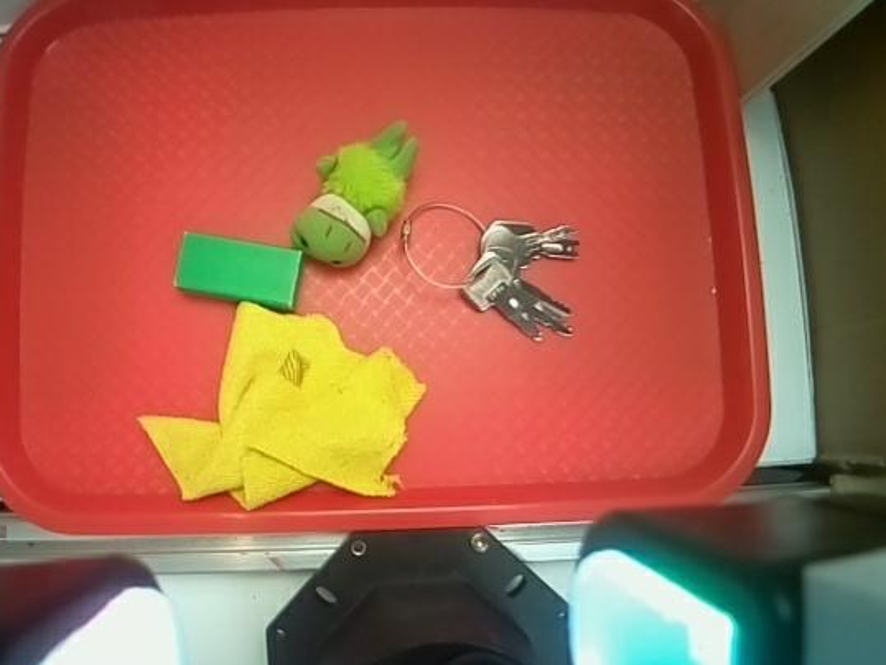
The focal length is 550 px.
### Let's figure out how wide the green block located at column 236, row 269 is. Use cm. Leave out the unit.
3.0

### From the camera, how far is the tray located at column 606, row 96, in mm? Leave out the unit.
290

